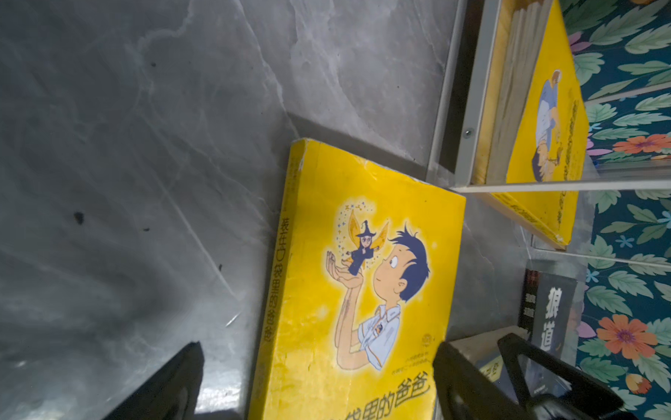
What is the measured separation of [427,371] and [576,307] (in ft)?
2.04

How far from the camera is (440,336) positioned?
19.7 centimetres

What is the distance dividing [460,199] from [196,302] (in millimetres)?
188

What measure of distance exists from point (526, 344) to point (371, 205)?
177 mm

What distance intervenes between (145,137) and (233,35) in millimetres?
61

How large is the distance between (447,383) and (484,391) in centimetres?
2.0

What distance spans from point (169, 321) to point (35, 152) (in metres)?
0.07

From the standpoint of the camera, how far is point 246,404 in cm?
12.8

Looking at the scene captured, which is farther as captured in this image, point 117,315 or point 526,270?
point 526,270

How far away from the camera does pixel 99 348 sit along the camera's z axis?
89 mm

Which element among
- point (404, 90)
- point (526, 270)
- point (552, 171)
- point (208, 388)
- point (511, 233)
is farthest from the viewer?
point (526, 270)

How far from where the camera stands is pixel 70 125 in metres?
0.08

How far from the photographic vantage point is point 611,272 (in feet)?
2.15

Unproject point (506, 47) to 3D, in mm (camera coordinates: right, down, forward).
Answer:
(134, -119, 208)

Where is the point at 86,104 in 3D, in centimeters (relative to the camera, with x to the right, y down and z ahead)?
(-9.1, -3.6, 8.6)

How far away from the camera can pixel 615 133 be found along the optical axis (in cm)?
56.3

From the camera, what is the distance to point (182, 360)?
0.08 metres

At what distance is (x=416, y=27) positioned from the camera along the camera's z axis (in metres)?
0.20

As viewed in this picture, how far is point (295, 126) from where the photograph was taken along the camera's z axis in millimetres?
139

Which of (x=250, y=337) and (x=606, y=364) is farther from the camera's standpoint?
(x=606, y=364)

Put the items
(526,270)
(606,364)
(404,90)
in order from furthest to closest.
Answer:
(606,364) > (526,270) > (404,90)

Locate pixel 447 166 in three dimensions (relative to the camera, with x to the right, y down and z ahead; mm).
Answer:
(101, -36, 234)

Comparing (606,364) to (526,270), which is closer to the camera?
(526,270)
